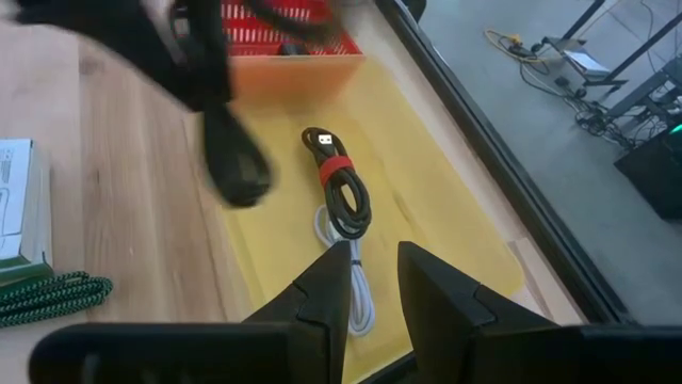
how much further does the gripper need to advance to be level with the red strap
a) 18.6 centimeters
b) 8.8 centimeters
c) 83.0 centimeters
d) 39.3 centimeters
a

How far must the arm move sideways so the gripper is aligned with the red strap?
left: 1.8 centimeters

